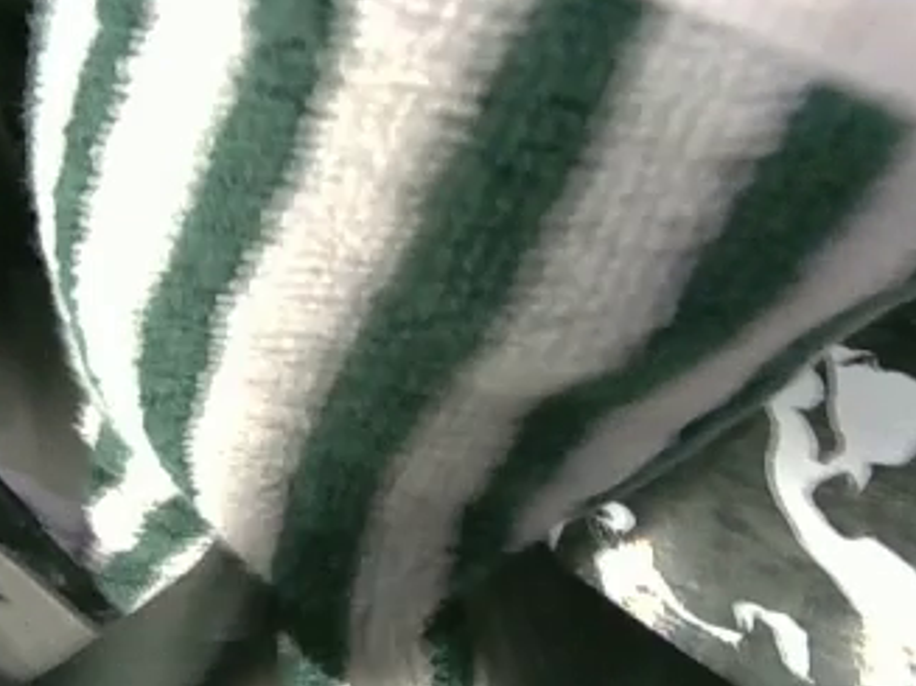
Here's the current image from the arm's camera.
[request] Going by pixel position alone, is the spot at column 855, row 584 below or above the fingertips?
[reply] In the image, the spot at column 855, row 584 is below the fingertips.
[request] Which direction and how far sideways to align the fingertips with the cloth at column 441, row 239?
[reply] 5 millimeters right or so.
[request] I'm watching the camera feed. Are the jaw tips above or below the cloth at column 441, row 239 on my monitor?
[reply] The jaw tips appear below the cloth at column 441, row 239 in the image.
